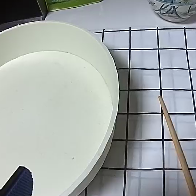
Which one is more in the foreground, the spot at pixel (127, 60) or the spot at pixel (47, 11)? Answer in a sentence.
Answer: Between the spot at pixel (127, 60) and the spot at pixel (47, 11), the lens is nearest to the spot at pixel (127, 60).
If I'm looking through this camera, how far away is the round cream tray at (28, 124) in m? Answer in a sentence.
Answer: The image puts the round cream tray at (28, 124) at a depth of 0.299 meters.
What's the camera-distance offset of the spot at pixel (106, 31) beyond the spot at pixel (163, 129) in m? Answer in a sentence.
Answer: The spot at pixel (106, 31) sits deeper in the scene than the spot at pixel (163, 129), by 0.100 meters.
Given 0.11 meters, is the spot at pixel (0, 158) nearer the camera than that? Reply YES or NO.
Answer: NO
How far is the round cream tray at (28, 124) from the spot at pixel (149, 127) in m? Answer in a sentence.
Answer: The Euclidean distance from the round cream tray at (28, 124) to the spot at pixel (149, 127) measures 0.166 meters.
